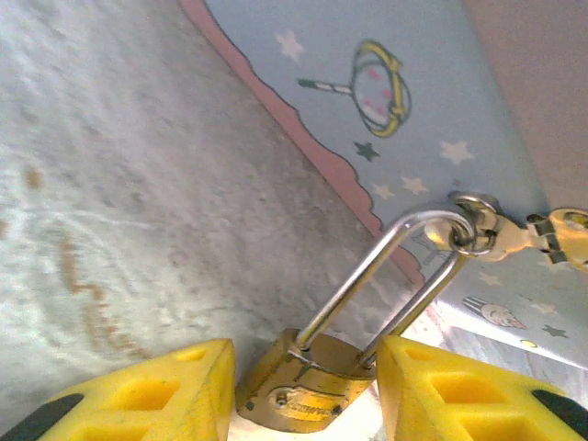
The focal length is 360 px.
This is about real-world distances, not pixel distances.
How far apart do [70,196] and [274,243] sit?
0.051 metres

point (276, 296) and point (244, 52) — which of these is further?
point (276, 296)

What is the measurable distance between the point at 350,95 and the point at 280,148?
32 millimetres

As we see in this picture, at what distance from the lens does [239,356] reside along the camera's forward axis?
0.099 meters

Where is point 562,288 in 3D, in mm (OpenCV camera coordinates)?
(63, 16, 84)

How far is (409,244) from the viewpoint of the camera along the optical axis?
11.5 centimetres

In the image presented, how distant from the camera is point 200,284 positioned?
9.1 cm

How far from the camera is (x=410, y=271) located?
0.132m

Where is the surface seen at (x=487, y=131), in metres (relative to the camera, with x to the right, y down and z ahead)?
(0.032, -0.015, 0.061)

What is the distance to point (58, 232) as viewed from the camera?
0.072 meters

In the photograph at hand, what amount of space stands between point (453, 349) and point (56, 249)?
6.22 inches

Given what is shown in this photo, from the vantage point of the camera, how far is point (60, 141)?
71mm

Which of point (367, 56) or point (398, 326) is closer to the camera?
point (367, 56)

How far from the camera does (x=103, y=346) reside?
0.259 feet

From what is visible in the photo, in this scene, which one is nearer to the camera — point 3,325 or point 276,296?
point 3,325

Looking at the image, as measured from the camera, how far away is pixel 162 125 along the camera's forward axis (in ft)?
0.270

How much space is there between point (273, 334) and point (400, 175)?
0.057 meters

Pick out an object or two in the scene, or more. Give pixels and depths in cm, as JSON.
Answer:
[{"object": "padlock", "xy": [304, 401], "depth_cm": 8.9}]
